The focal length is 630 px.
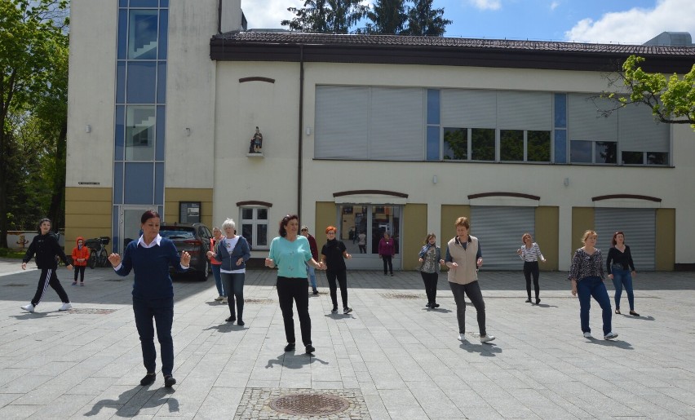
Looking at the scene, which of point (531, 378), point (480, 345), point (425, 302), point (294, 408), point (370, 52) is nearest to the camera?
point (294, 408)

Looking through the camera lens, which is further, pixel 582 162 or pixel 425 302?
pixel 582 162

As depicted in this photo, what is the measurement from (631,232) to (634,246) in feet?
1.84

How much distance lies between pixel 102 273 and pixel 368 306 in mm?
11313

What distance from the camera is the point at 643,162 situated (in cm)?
2519

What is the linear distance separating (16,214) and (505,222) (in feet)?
143

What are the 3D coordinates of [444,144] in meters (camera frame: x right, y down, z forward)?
(3.77, -2.52, 24.44)

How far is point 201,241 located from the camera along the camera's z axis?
18938mm

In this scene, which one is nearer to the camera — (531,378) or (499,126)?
(531,378)

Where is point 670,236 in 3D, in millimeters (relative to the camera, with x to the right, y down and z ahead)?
(12787, 1064, 24984)

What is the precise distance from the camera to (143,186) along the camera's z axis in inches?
952

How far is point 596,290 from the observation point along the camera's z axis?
32.2 ft

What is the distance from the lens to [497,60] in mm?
24406

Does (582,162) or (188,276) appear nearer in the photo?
(188,276)

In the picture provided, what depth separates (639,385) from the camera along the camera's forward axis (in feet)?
22.0

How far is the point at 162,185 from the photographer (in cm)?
2417

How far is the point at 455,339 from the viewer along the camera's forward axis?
9602 mm

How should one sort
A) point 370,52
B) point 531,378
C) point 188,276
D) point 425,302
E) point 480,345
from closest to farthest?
point 531,378 < point 480,345 < point 425,302 < point 188,276 < point 370,52

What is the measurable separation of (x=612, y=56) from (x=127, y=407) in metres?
24.0

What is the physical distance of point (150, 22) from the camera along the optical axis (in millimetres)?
24516

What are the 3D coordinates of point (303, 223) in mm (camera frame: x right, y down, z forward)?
(-1649, 524, 23875)

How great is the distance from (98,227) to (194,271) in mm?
7318

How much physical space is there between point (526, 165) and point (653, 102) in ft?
19.7
